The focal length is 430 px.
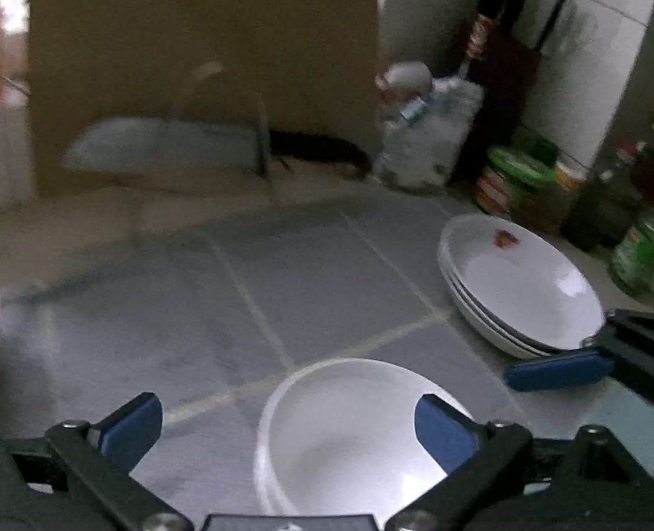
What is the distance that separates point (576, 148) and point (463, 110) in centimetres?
21.4

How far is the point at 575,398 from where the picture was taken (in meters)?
0.32

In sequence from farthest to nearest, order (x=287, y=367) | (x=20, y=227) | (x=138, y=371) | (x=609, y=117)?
(x=609, y=117)
(x=20, y=227)
(x=287, y=367)
(x=138, y=371)

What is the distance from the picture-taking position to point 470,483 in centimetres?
7.0

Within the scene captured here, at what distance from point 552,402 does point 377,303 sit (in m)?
0.18

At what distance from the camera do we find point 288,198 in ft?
1.49

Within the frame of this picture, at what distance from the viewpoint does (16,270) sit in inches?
11.09

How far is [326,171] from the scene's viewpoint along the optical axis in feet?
1.73

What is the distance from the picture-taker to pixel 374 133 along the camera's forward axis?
0.47 meters

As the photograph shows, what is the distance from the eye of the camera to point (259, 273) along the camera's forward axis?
0.35m

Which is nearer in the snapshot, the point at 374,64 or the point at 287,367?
the point at 287,367

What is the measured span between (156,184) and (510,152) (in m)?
0.47

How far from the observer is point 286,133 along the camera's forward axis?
38.5 centimetres

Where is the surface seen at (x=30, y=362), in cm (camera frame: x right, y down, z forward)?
(-19.4, 6.1, 22.6)

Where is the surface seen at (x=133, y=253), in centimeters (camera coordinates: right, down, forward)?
(-16.0, -1.2, 33.0)

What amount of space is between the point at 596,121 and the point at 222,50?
20.42 inches

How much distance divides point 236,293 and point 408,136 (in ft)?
0.98

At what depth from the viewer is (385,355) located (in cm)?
31.1

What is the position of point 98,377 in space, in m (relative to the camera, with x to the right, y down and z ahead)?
(-0.144, 0.070, 0.235)

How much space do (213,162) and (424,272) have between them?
0.22 meters

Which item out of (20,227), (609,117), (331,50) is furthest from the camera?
(609,117)

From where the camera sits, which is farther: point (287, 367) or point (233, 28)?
point (233, 28)

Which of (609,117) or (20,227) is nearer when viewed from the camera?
(20,227)
